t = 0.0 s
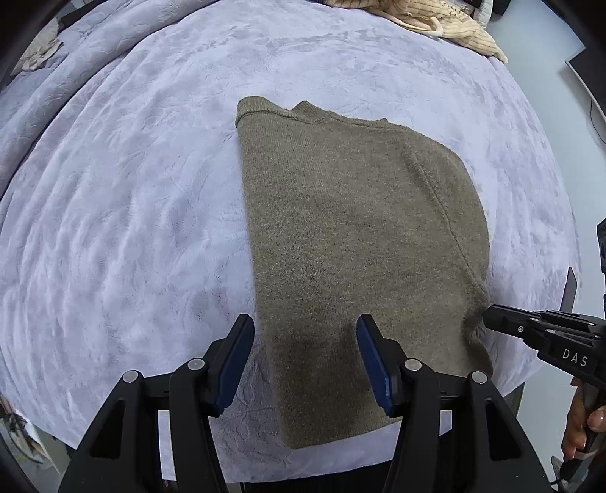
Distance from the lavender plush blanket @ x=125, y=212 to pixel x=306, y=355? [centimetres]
Looks like 21.0 cm.
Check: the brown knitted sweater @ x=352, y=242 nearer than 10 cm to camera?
no
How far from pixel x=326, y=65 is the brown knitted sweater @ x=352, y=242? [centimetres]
About 25.5 cm.
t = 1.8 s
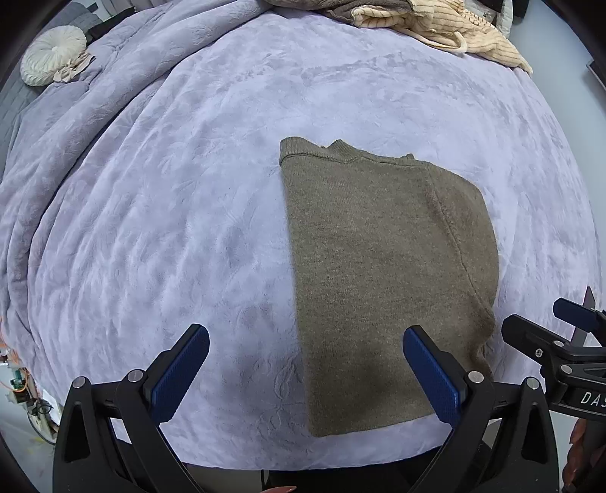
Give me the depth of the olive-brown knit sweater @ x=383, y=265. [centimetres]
It's roughly 19.3 cm from the lens.
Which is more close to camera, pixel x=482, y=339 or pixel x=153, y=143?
Pixel x=482, y=339.
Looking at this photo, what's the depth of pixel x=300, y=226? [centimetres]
The camera is 20.3 cm from pixel x=300, y=226.
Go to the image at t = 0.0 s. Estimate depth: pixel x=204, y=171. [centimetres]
The camera is 19.0 cm from pixel x=204, y=171.
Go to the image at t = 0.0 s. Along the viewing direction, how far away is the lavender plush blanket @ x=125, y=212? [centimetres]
Its depth is about 17.7 cm.
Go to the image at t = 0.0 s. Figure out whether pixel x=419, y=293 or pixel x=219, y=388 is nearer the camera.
It's pixel x=219, y=388.
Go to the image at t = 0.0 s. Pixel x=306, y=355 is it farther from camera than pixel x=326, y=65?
no
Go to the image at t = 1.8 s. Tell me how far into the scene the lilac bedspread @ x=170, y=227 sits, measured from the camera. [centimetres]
Roughly 24.4 cm.
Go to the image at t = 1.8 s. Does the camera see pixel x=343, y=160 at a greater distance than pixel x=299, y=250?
yes
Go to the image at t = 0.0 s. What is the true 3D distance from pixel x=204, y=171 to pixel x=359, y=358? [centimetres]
That's roughly 20.1 cm.
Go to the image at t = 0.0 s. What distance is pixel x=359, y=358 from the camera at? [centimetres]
14.6 cm from the camera.
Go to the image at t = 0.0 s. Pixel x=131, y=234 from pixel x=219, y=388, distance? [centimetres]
It comes to 18.4 cm.
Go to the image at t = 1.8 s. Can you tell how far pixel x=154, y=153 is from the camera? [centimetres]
About 25.8 cm from the camera.
